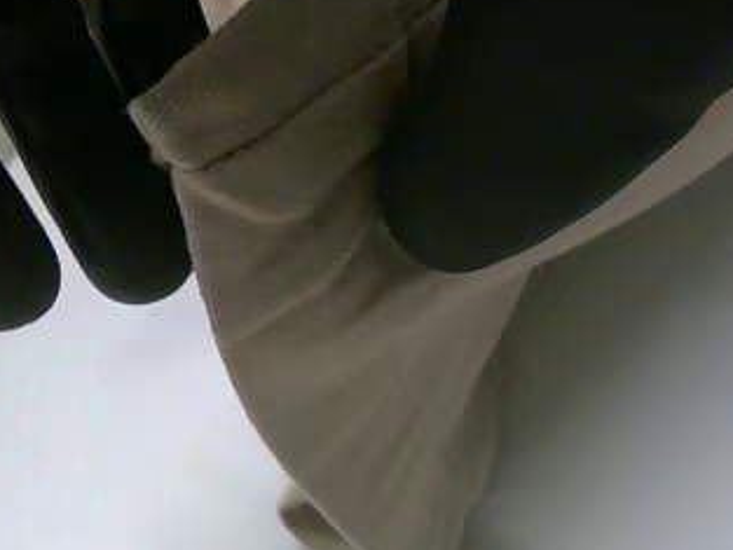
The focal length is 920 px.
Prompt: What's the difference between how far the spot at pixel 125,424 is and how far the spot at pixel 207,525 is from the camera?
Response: About 8.3 centimeters.

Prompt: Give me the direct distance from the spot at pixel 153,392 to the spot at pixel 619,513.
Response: About 26.8 centimeters.

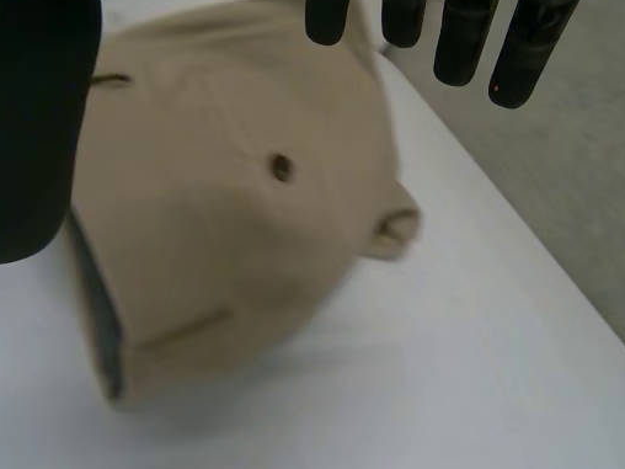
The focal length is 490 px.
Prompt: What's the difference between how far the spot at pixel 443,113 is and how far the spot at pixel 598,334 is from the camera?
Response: About 23.8 centimeters.

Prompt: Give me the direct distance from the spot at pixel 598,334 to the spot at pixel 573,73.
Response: About 36.2 centimeters.

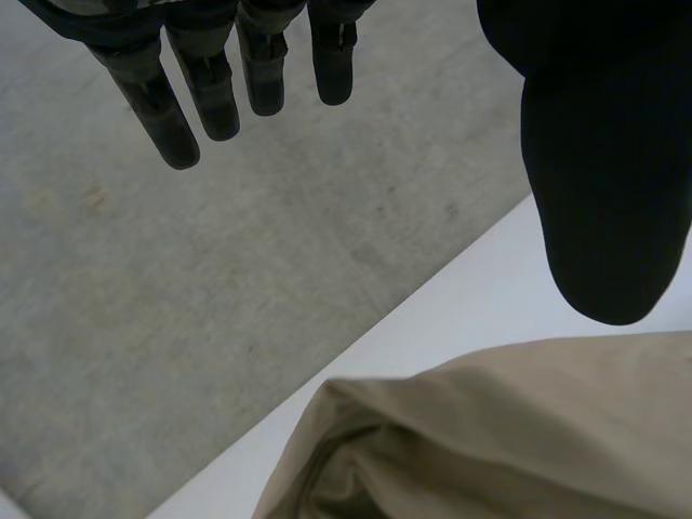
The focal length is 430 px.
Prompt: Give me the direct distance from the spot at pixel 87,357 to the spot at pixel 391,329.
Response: About 44.5 centimeters.

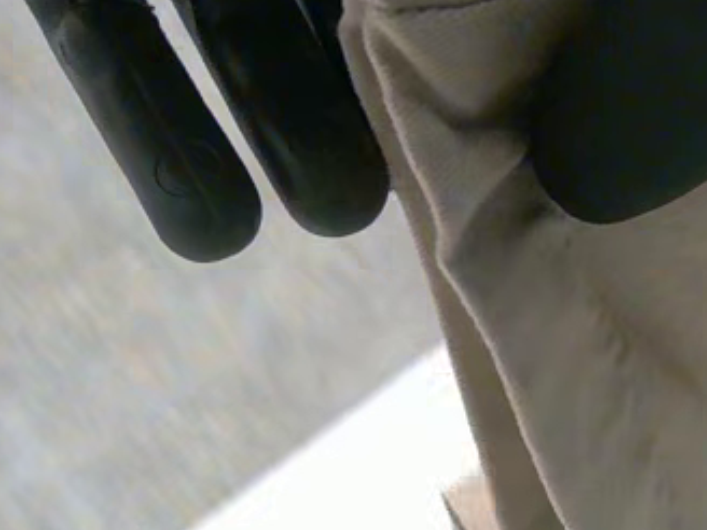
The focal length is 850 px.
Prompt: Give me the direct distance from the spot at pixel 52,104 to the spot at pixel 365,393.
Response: About 36.1 centimeters.

